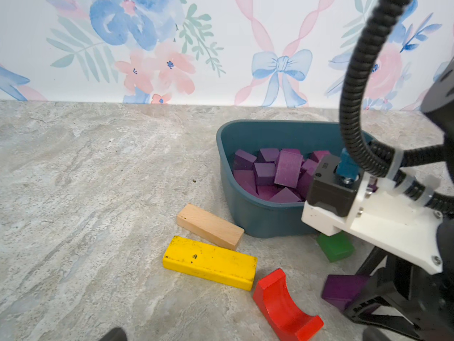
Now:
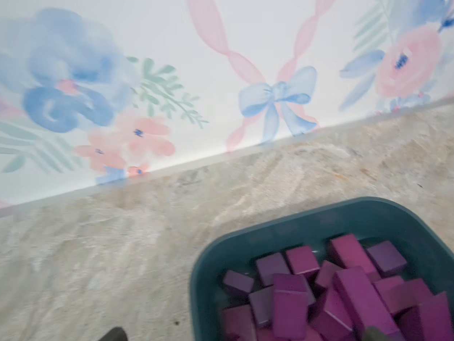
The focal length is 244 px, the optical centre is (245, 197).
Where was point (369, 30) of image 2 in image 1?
[353, 34]
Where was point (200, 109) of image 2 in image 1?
[222, 60]
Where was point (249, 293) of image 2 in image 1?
[254, 163]
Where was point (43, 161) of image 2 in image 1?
[88, 66]
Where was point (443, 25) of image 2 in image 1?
[403, 47]
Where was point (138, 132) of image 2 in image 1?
[169, 64]
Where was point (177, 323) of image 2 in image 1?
[194, 181]
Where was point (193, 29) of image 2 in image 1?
out of view
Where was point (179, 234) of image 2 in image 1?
[196, 138]
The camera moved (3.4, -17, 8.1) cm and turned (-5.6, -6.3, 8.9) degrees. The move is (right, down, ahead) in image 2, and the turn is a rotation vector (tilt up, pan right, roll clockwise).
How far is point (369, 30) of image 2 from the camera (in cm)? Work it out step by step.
Match in image 1: (353, 34)
Lens distortion: small, but non-square pixels can throw off triangulation
Depth by eye ~ 39.5 cm
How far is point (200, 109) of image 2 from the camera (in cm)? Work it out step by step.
Match in image 1: (222, 60)
Lens distortion: small, but non-square pixels can throw off triangulation
Depth by eye ~ 39.2 cm
